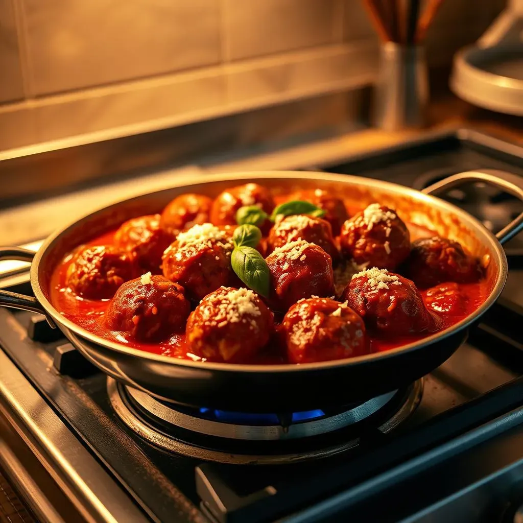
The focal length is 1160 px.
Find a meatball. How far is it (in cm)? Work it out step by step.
Location: (387, 303)
Endpoints: (350, 282), (428, 327)
Size in pixels = sqrt((428 - 350)^2 + (327 - 282)^2) = 90 px
Physical size: about 5.2 cm
Depth = focal length * physical size / size in pixels = 1160 * 5.2 / 90 = 67.0 cm
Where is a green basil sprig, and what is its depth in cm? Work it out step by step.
Location: (250, 259)
Endpoints: (240, 225), (262, 295)
Size in pixels = sqrt((262 - 240)^2 + (295 - 225)^2) = 73 px
Physical size: about 4.3 cm
Depth = focal length * physical size / size in pixels = 1160 * 4.3 / 73 = 68.3 cm
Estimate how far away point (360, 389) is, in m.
0.62
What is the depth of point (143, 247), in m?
0.76
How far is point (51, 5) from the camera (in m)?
0.96
